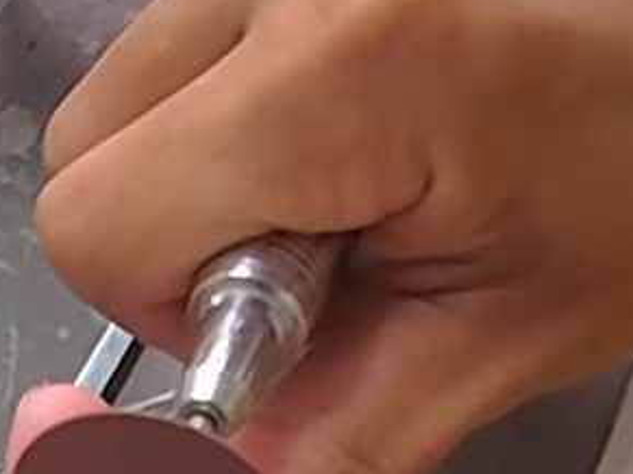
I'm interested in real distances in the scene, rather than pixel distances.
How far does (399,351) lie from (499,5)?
4.2 cm

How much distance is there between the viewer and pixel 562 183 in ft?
0.483

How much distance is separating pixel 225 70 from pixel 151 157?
1.3cm

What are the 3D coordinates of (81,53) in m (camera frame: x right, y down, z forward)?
(-0.049, -0.038, 0.260)

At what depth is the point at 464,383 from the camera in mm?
153

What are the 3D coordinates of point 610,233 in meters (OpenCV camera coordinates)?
(0.033, -0.001, 0.154)

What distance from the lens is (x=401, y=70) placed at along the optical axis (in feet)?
0.435

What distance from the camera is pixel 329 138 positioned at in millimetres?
135

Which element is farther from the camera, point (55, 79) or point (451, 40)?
point (55, 79)

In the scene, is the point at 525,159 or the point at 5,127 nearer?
the point at 525,159

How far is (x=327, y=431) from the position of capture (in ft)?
0.464

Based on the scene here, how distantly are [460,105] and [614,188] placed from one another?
0.026 metres

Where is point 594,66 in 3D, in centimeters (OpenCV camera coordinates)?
(3.0, -1.9, 14.5)

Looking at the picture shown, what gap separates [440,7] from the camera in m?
0.132

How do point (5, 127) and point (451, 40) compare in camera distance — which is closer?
point (451, 40)

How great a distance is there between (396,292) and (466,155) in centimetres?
2.3

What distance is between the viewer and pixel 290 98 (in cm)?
13.4

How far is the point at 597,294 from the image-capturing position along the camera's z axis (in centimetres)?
15.8

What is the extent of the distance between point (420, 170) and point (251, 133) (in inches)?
0.72

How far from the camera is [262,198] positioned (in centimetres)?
13.8
